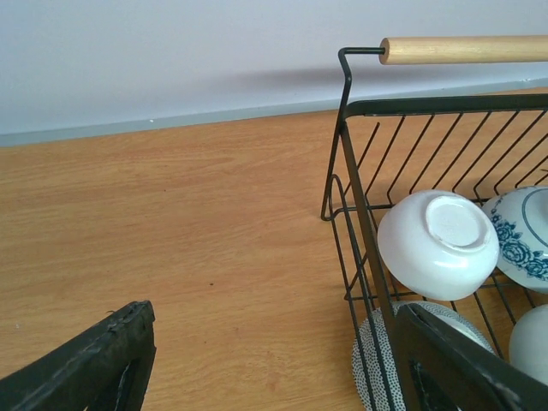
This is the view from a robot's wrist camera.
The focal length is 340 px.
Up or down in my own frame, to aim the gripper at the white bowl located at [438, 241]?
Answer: The gripper should go down.
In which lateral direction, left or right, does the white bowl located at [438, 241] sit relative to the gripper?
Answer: Right, judging by the image.
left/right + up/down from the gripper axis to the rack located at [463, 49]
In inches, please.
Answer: It's 5.3 in to the right and 2.7 in up.
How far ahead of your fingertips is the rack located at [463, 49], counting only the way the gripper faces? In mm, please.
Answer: 194 mm along the approach axis.
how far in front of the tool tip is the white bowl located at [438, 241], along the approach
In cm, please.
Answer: About 17.6 cm along the axis.
